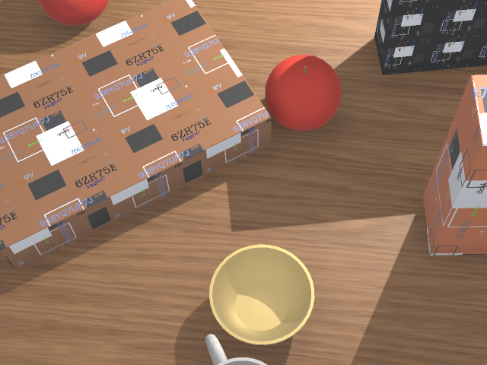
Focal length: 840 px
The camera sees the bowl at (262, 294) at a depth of 32.8 inches.
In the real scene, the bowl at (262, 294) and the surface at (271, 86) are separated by 8.6 inches, point to point.
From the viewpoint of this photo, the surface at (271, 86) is 34.7 inches away.
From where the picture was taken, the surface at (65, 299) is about 33.0 inches away.
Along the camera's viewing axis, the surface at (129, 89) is 34.8 inches out.
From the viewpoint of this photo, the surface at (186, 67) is 35.3 inches away.
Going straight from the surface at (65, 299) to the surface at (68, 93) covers 8.5 inches.
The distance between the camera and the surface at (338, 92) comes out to 34.7 inches.
